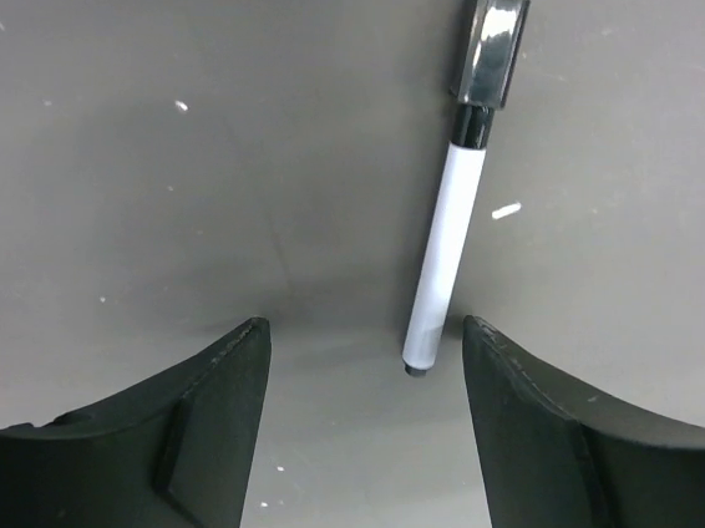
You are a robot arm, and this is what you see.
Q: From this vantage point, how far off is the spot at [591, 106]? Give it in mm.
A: About 120 mm
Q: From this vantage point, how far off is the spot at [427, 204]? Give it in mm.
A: About 133 mm
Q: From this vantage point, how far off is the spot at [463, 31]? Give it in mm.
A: About 114 mm
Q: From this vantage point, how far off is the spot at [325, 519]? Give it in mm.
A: About 191 mm
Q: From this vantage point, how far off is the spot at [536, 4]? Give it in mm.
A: About 111 mm
